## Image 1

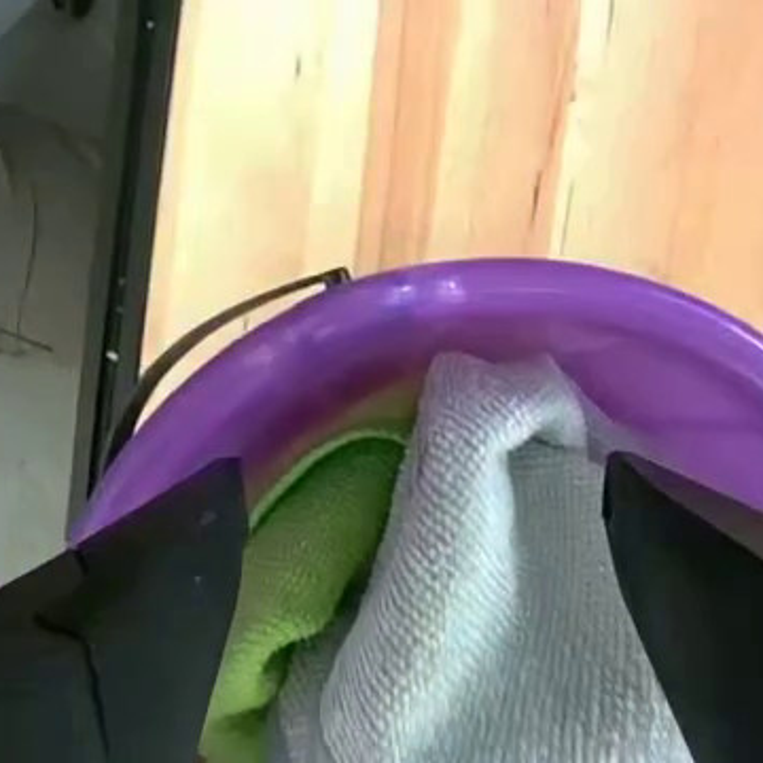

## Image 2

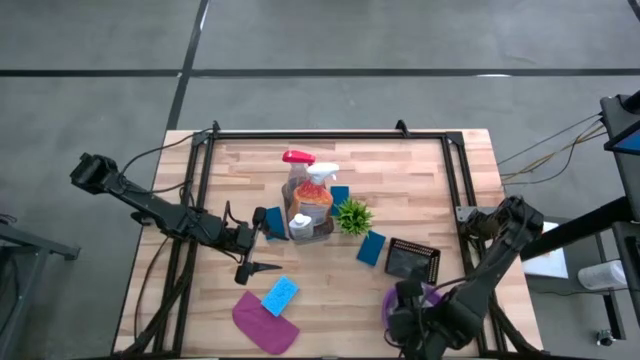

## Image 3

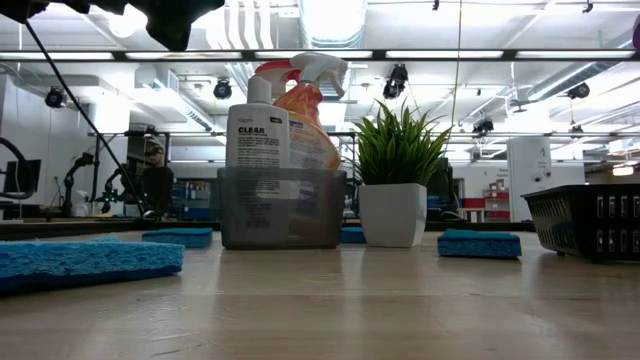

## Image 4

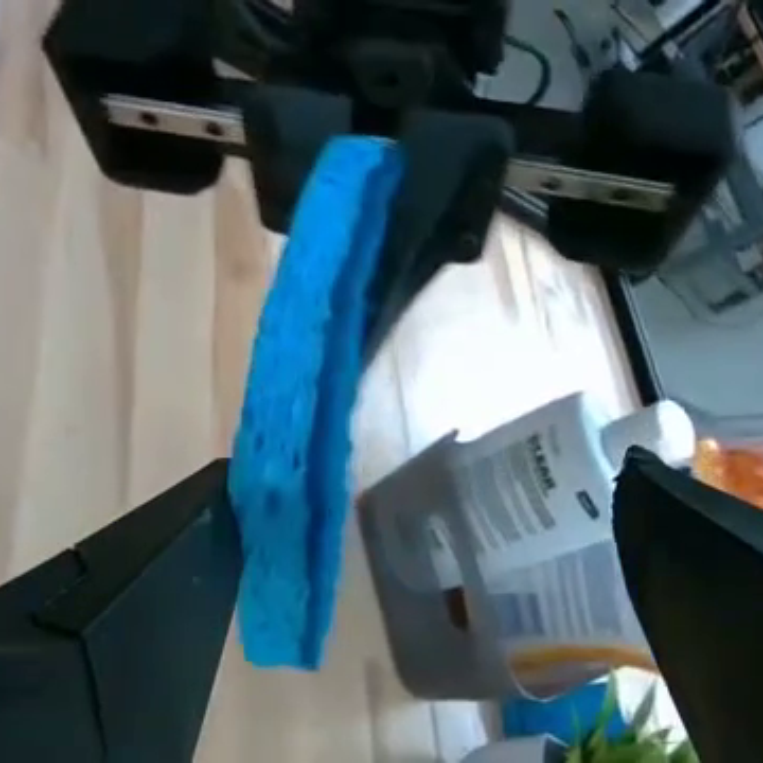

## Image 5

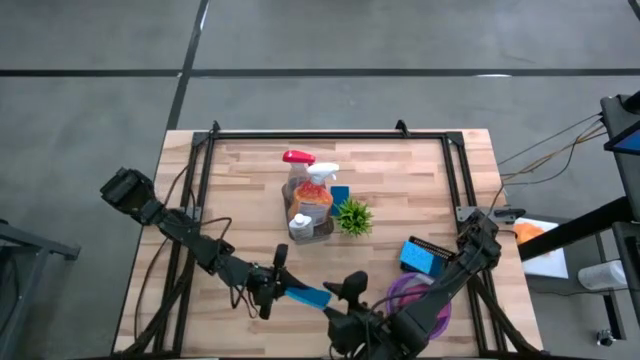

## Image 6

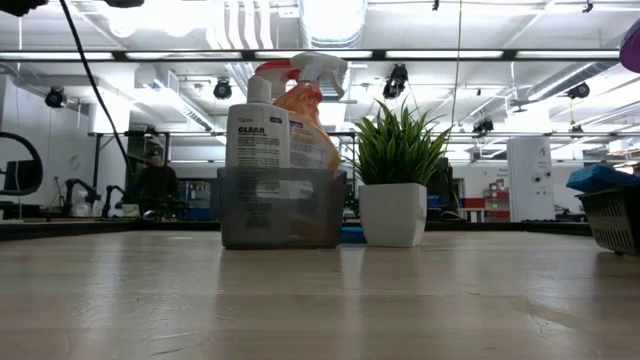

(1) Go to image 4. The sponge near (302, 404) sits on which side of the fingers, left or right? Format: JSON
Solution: {"result": "left"}
